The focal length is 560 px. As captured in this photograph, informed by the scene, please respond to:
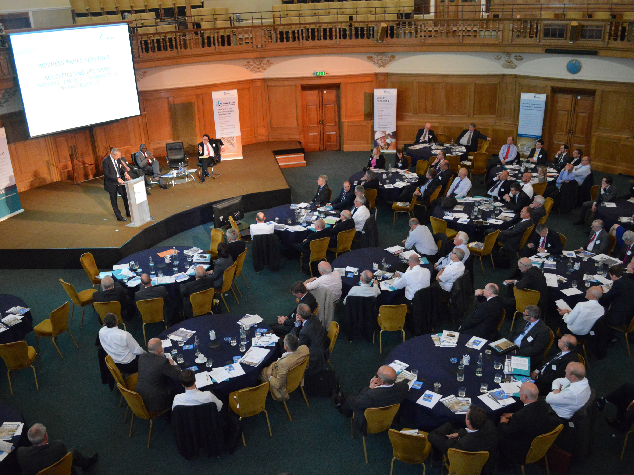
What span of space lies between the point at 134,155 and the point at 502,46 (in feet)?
34.9

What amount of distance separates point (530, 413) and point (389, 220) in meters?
7.60

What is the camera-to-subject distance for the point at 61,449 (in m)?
5.39

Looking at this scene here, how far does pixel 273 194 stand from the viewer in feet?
45.2

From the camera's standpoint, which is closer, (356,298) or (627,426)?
(627,426)

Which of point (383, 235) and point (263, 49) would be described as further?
point (263, 49)

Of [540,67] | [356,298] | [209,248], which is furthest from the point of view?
[540,67]

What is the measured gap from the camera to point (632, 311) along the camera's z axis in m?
7.58

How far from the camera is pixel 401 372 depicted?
6.35 meters

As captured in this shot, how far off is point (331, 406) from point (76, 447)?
3.10 m

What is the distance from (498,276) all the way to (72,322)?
739 centimetres

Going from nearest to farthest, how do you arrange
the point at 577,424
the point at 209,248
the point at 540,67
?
the point at 577,424 < the point at 209,248 < the point at 540,67

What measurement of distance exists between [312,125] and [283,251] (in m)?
8.44

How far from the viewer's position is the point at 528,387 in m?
5.51

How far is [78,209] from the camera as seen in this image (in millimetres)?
12860

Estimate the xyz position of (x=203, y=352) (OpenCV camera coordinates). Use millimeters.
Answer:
(-1394, 1404, 6863)

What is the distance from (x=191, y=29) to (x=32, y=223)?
7410mm

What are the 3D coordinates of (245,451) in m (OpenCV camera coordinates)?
(-0.82, 2.46, 6.45)

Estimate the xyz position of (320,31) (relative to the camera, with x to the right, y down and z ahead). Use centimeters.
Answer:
(9, -630, 1719)

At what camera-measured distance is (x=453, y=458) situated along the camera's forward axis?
5245 mm

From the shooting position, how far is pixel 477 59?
1681cm

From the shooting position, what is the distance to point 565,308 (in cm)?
765

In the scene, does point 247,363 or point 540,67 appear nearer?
point 247,363
